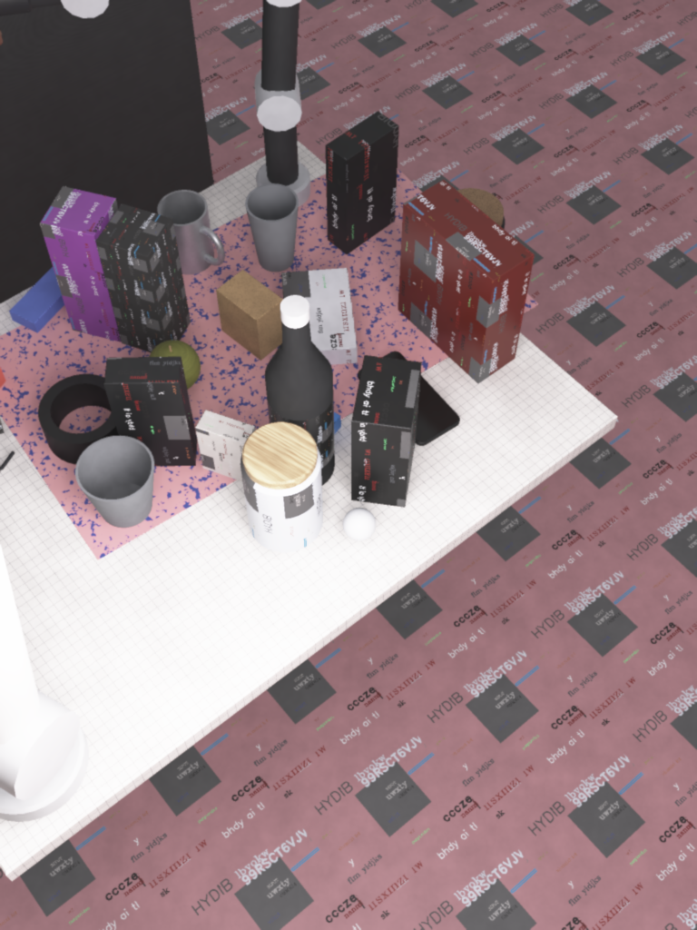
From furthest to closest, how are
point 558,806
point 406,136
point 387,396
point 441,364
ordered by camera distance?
point 406,136
point 558,806
point 441,364
point 387,396

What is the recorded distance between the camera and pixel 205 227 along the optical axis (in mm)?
1586

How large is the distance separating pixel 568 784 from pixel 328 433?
84.6 cm

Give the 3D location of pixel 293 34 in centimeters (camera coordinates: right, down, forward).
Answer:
(-6.9, -53.9, 149.0)

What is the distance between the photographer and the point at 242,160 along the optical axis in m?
2.687

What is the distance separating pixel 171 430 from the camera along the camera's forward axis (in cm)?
141.2

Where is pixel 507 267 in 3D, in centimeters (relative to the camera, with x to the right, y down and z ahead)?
(18.6, -23.1, 139.1)

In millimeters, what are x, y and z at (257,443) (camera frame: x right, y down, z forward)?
(-101, -24, 1313)

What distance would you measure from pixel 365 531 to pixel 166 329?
15.10 inches

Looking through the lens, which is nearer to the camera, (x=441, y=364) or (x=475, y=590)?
(x=441, y=364)

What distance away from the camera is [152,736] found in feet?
4.237

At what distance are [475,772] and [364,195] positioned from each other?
93.3 cm

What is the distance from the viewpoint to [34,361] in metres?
1.569

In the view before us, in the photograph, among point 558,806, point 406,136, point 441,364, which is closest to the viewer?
point 441,364

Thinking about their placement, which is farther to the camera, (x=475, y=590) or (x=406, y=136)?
(x=406, y=136)

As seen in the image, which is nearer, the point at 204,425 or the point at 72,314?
the point at 204,425

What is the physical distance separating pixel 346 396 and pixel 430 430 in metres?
0.122

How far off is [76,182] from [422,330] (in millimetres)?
712

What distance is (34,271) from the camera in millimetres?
2024

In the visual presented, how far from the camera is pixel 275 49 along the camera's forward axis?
4.926 ft

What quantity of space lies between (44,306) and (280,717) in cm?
79.2

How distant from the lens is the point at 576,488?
2.213m

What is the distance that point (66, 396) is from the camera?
4.911 ft
